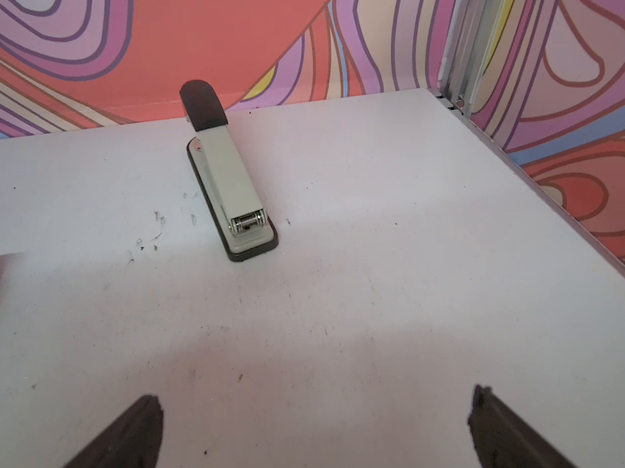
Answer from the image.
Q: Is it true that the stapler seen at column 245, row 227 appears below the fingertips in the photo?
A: No.
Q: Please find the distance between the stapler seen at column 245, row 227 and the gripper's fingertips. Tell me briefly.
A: About 14.3 cm straight-line.
